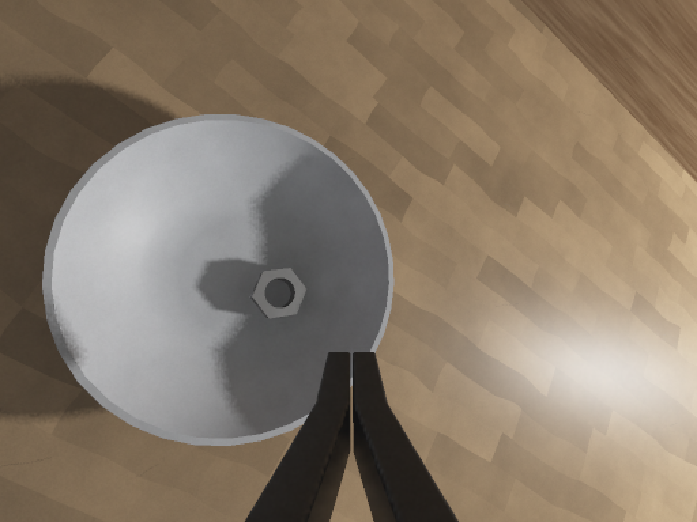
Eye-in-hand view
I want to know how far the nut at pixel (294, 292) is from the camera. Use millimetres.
Approx. 191 millimetres.

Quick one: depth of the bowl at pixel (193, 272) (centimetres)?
Approx. 18.6 centimetres.

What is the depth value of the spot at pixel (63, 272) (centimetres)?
Approx. 14.2 centimetres.

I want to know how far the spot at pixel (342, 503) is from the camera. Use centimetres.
Approx. 20.2 centimetres.

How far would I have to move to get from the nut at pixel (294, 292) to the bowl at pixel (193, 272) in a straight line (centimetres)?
Approx. 5.5 centimetres.

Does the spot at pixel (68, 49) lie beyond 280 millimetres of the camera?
No.

